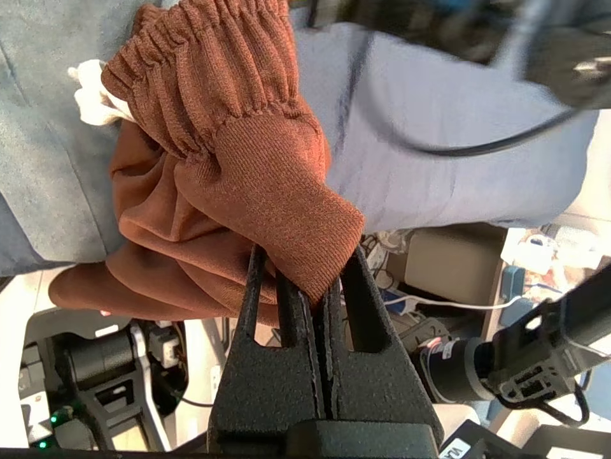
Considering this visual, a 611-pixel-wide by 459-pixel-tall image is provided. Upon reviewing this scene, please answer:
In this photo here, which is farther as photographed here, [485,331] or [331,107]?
[485,331]

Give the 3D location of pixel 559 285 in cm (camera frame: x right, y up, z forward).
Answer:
(77.2, -17.3, 132.5)

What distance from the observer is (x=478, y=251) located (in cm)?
136.5

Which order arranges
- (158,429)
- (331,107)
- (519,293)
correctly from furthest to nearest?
(519,293) → (158,429) → (331,107)

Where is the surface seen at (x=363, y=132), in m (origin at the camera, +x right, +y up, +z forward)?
(0.080, 0.137, 0.597)

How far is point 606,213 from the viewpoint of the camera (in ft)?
4.492

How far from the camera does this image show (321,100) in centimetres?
52.7

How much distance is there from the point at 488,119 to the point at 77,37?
78.0 centimetres

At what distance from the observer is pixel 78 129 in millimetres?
311

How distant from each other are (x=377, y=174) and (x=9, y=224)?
49.1cm

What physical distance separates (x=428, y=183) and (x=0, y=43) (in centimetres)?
65.7

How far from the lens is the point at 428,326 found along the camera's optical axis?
2.113 ft

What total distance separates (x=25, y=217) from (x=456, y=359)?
0.523 m

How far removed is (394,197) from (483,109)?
11.65 inches

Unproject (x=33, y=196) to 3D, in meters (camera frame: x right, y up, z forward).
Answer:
(-0.206, 0.025, 0.291)

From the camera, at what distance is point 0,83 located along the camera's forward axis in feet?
0.883

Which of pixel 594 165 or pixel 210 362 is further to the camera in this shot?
pixel 594 165

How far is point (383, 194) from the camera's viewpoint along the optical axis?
677 mm

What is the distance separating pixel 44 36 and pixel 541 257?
1.373 meters

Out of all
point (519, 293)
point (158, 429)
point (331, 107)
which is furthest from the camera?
point (519, 293)

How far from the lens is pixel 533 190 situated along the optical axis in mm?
1135

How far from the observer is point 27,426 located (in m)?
0.667

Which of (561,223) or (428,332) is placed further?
(561,223)
